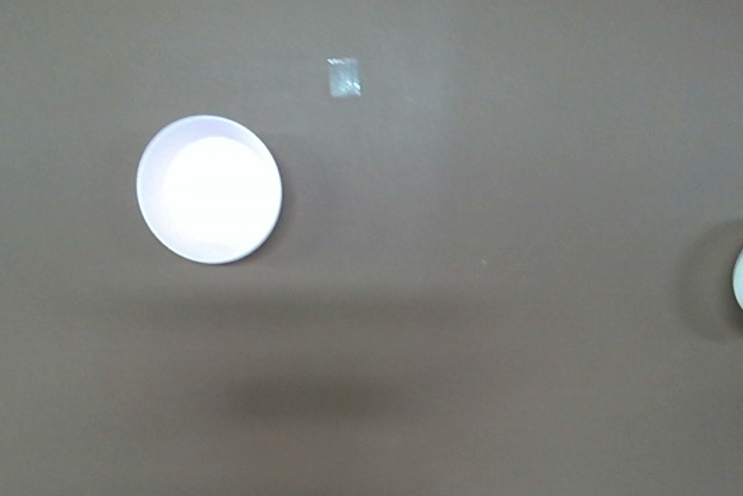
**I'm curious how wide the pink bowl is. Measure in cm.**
roughly 12.8 cm

